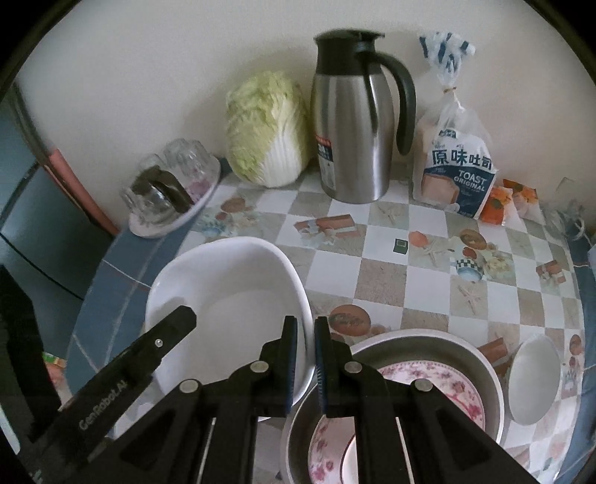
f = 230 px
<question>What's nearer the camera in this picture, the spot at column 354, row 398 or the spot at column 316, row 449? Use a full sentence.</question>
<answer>Between the spot at column 354, row 398 and the spot at column 316, row 449, the one closer to the camera is the spot at column 354, row 398.</answer>
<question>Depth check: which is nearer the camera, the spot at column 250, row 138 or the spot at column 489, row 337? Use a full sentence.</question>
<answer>The spot at column 250, row 138 and the spot at column 489, row 337 differ in depth, and the closer of them is the spot at column 489, row 337.</answer>
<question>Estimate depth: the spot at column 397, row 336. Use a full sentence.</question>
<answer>The spot at column 397, row 336 has a depth from the camera of 19.4 centimeters.</answer>
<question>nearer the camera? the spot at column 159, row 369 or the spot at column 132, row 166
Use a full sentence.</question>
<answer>Out of the spot at column 159, row 369 and the spot at column 132, row 166, closest to the camera is the spot at column 159, row 369.</answer>
